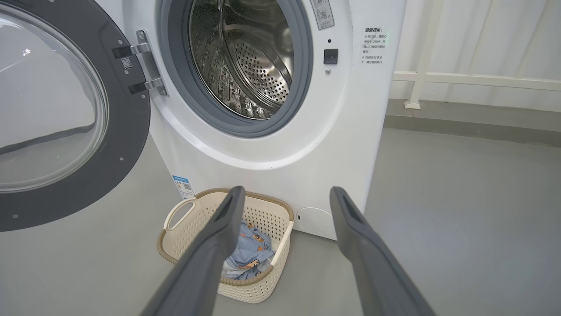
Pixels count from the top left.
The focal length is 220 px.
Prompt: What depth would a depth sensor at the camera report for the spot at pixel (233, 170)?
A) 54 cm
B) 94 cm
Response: A

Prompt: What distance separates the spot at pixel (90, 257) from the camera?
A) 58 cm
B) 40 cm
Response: A

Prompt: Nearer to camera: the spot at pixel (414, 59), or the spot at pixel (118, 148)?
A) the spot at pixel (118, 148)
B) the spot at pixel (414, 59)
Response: A

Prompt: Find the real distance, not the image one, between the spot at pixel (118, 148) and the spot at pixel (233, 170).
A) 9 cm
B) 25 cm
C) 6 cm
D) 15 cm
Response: B

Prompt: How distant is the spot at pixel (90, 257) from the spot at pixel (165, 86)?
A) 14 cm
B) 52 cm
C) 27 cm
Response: B

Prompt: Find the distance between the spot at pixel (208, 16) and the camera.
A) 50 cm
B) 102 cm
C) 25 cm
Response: A

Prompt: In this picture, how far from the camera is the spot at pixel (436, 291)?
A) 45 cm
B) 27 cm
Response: A

